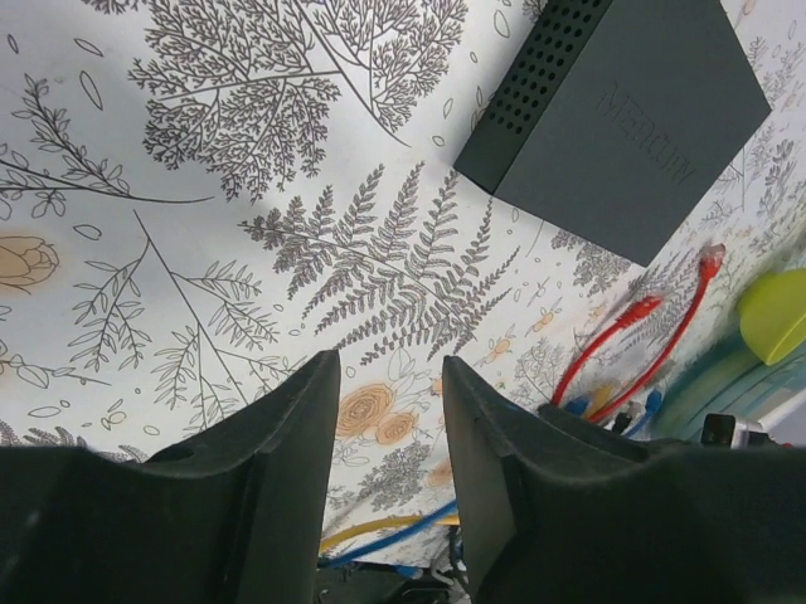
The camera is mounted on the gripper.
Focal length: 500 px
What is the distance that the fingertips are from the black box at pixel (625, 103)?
0.138 metres
